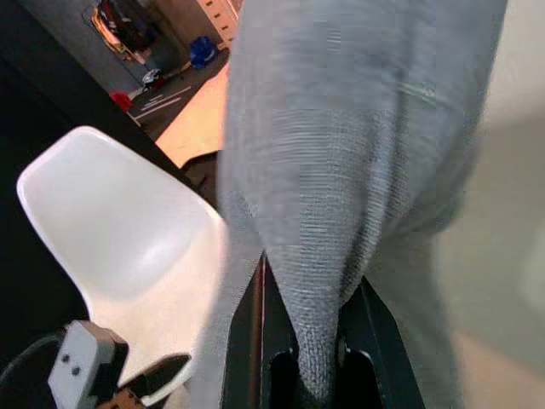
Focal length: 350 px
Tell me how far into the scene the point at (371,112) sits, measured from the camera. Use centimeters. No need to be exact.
I'd estimate 8 cm.
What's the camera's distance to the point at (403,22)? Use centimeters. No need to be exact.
Somewhere near 9 cm.
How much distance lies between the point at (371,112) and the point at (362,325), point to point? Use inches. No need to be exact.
I'd say 2 in.
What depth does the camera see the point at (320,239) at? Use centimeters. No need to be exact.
About 7 cm.
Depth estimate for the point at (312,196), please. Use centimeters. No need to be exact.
Approximately 7 cm.
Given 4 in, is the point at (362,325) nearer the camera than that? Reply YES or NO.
YES
